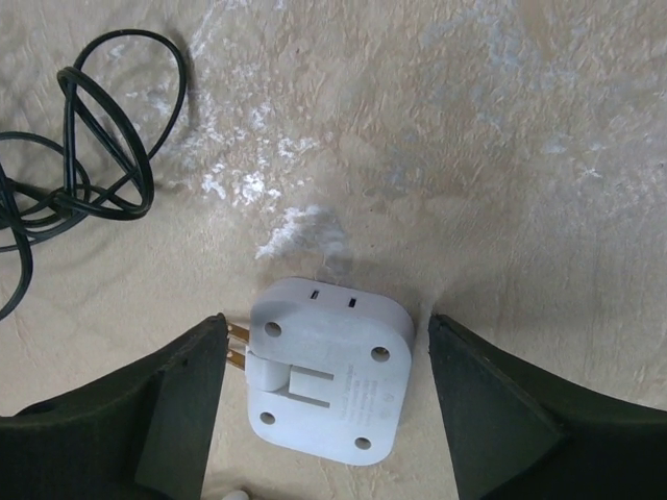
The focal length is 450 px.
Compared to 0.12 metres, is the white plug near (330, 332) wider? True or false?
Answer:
False.
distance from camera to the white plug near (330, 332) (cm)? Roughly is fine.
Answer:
The range from the camera to the white plug near (330, 332) is 15 centimetres.
